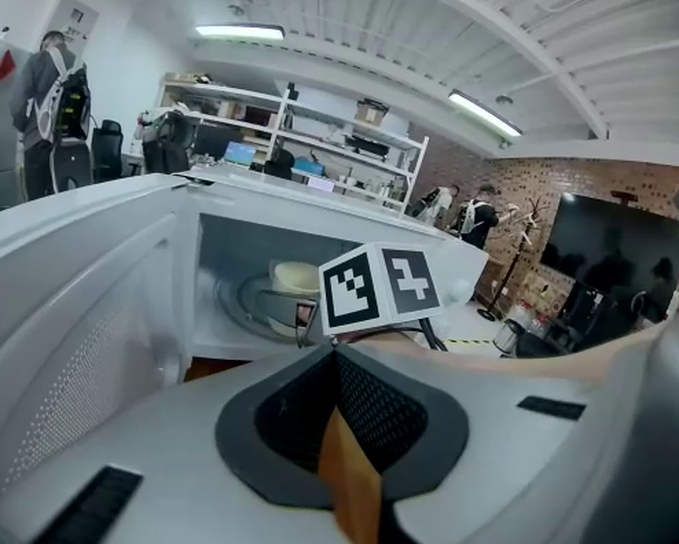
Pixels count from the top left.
Camera-to-pixel x=524, y=160 range? about 2.36 m
For the log: distance between pixel x=381, y=106 and pixel x=191, y=100? about 2.80 m
Checking: how far is pixel x=243, y=327 from my camera right now? about 0.29 m
